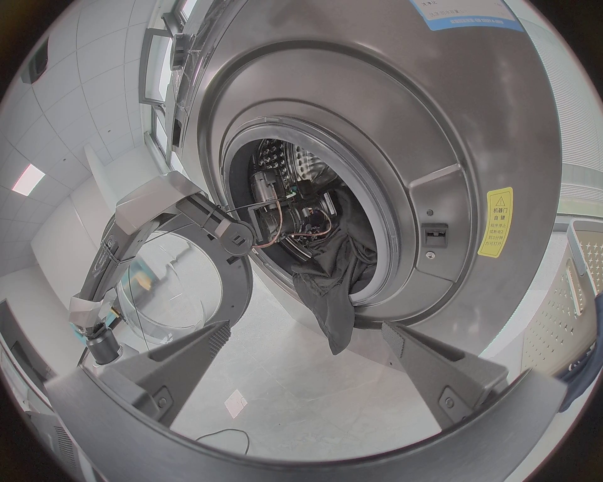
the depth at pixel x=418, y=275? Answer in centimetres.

14.3

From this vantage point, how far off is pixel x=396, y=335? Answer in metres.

0.081

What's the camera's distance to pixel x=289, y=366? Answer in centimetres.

49.4

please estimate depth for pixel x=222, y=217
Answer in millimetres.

234

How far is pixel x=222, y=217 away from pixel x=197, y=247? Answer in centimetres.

17.4

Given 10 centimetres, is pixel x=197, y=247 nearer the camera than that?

no

